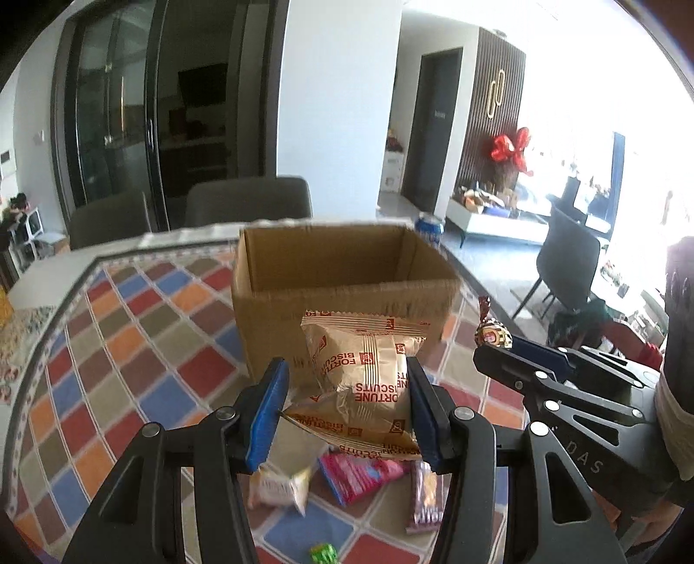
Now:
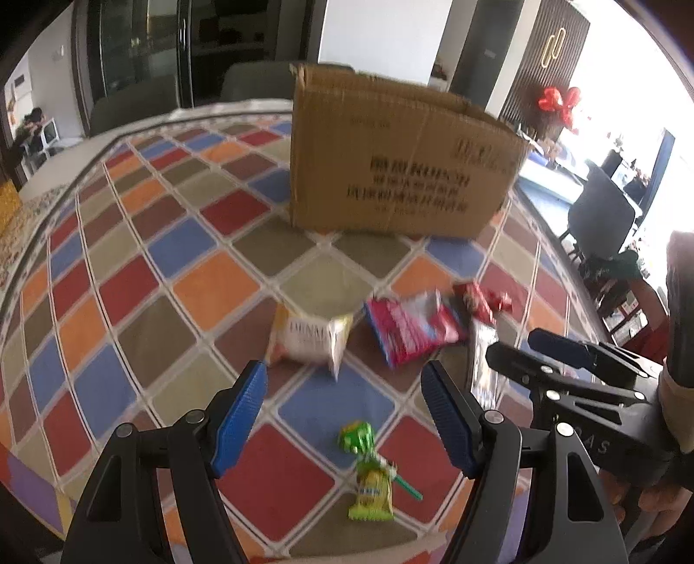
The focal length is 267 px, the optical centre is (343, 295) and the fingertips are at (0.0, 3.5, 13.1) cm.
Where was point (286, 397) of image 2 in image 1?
[267, 529]
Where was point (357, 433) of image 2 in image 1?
[321, 553]
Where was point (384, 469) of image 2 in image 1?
out of view
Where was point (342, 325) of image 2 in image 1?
[302, 478]
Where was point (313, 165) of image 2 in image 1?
[259, 351]
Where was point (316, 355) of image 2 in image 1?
[284, 502]
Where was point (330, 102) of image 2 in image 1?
[259, 306]
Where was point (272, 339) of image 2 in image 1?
[251, 489]
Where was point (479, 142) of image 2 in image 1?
[404, 300]
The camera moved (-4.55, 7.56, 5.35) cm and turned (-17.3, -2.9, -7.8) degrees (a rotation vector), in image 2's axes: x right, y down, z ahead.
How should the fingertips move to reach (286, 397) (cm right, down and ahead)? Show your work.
Same point in image 1: (267, 529)
Lens distortion: too large to triangulate
Depth by eye ≈ 18.1 cm
Right of the camera ≈ -4.2 cm
Down from the camera ≈ 7.4 cm
From the fingertips = (right, down, depth) - fingertips = (-4.2, 7.4, 18.1) - (0.0, 3.5, 13.1) = (-4.2, 3.9, 5.0) cm
Would closing now pinch that exact spot? no
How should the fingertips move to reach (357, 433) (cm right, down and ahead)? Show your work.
Same point in image 1: (321, 553)
Lens distortion: too large to triangulate
Depth by eye ≈ 15.3 cm
Right of the camera ≈ 0.9 cm
Down from the camera ≈ 8.8 cm
From the fingertips = (right, down, depth) - fingertips = (0.9, 8.8, 15.3) - (0.0, 3.5, 13.1) = (0.9, 5.3, 2.2) cm
Would closing now pinch that exact spot? no
